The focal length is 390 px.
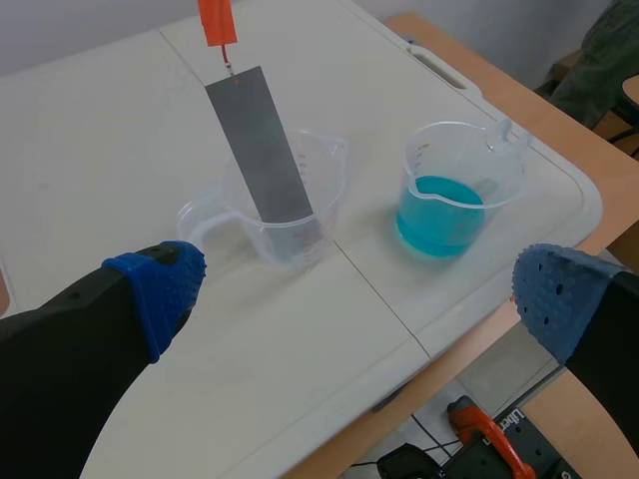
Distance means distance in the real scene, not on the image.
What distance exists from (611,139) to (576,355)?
99.5 centimetres

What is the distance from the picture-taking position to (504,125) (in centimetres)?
32.4

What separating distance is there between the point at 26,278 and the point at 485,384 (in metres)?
1.27

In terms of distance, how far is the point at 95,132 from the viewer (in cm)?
41.7

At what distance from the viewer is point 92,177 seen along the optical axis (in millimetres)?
384

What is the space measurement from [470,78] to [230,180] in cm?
80.7

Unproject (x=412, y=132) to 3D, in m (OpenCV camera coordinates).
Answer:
(0.100, -0.128, 0.436)

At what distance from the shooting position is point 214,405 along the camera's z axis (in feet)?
0.91

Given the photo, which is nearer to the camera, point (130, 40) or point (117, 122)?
point (117, 122)

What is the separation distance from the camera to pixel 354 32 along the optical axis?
1.766 feet

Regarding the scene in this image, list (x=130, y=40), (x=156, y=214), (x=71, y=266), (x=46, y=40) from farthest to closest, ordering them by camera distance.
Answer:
(x=46, y=40) → (x=130, y=40) → (x=156, y=214) → (x=71, y=266)

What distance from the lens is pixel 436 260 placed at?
347 millimetres

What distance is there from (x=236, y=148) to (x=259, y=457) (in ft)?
0.71

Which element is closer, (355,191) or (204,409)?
(204,409)

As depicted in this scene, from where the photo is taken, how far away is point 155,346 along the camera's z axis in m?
0.09

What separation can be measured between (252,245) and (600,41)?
1155 mm

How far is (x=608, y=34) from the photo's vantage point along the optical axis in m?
0.99

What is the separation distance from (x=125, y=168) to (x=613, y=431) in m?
0.65

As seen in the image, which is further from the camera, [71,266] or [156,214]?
[156,214]

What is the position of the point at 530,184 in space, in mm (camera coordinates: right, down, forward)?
(213, -65, 400)

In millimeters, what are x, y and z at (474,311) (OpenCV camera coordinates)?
(125, 53, 323)

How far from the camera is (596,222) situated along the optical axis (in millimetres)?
377

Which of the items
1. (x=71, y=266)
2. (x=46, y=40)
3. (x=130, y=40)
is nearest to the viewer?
(x=71, y=266)
